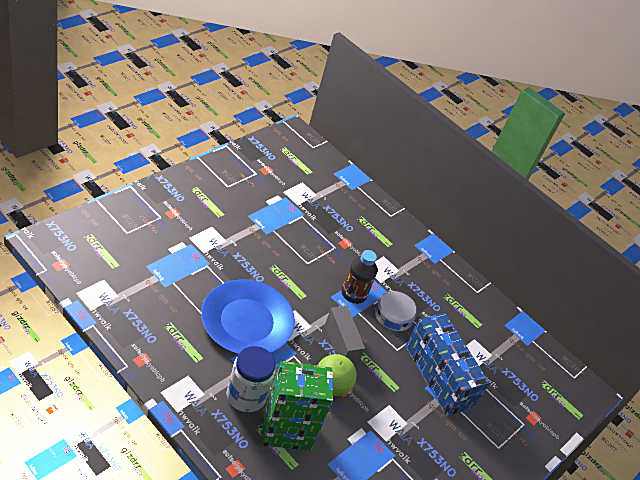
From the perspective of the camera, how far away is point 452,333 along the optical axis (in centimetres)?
163.3

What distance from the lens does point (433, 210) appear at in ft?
6.685

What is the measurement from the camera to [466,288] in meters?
1.855

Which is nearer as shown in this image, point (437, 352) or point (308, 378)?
point (308, 378)

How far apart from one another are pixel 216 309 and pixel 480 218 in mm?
673

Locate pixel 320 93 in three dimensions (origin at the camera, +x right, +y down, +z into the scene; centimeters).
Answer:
(0.1, -38.1, 216.4)

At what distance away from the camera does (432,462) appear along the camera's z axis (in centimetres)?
153.5

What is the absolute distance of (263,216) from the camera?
1866mm

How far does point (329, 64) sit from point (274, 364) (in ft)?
3.017

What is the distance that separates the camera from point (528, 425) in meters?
1.640

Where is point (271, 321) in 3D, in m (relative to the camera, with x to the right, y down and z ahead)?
(-0.097, 0.163, 1.667)

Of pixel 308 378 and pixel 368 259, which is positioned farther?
pixel 368 259

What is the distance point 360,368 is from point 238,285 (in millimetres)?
299

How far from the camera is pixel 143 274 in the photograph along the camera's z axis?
1.680 m

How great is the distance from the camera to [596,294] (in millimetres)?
1785

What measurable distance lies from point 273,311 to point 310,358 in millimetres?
126

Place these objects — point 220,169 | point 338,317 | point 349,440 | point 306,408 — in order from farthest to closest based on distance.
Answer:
point 220,169 → point 338,317 → point 349,440 → point 306,408

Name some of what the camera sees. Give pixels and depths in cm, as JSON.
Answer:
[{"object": "box", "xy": [297, 405], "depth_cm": 138.4}]
